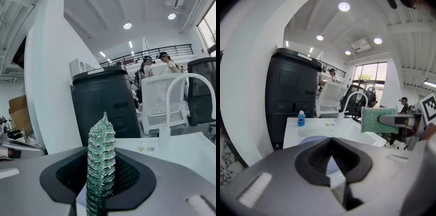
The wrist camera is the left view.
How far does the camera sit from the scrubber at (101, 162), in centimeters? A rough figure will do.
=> 7
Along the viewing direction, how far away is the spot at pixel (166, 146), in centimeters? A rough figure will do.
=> 37
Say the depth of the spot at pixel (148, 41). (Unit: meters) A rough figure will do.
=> 4.41
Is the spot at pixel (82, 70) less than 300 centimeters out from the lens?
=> yes
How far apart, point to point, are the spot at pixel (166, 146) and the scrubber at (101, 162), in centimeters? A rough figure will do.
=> 45
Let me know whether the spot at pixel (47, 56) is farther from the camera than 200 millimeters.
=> yes
